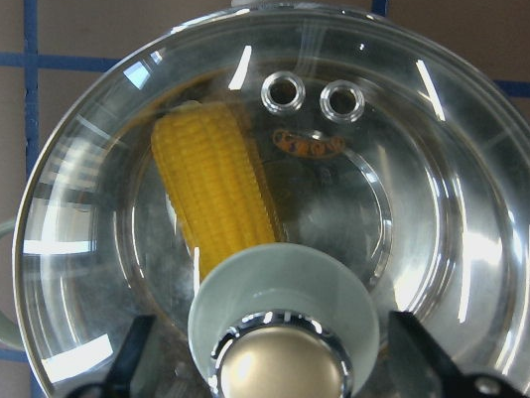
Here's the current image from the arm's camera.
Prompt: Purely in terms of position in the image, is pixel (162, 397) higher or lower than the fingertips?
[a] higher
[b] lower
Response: b

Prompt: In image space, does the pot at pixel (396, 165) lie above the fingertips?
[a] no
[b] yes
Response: b

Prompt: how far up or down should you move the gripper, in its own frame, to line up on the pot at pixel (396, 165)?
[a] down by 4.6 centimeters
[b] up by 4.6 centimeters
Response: b

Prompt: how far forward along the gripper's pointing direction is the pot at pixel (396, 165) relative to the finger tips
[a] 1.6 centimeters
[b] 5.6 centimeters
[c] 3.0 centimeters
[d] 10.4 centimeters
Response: d

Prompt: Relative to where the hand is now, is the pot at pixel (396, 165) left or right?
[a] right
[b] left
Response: a

